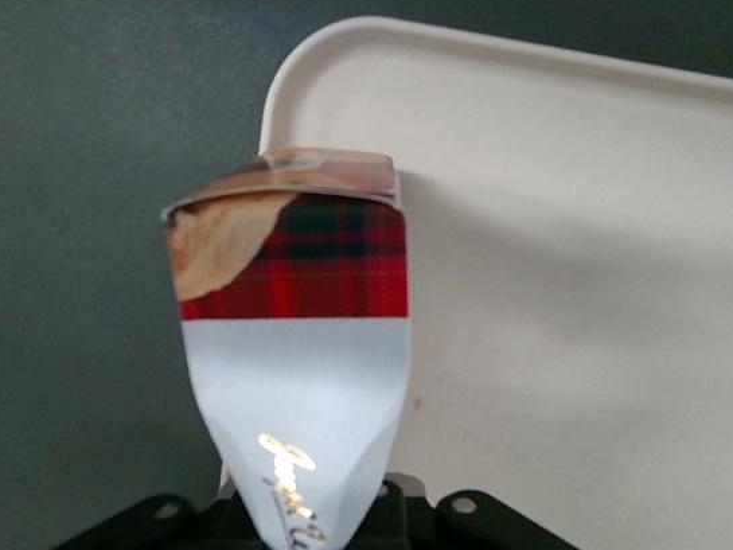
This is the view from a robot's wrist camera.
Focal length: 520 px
Prompt: is the box located at (296, 311) closer than 20 centimeters to the camera
Answer in JSON.
Response: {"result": true}

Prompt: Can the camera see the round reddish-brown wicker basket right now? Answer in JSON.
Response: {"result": false}

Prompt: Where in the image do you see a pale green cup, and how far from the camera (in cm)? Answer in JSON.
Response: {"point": null, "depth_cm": null}

Prompt: Report the depth value at the cream tray located at (576, 284). Measure in cm. Answer in JSON.
Response: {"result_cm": 18.4}

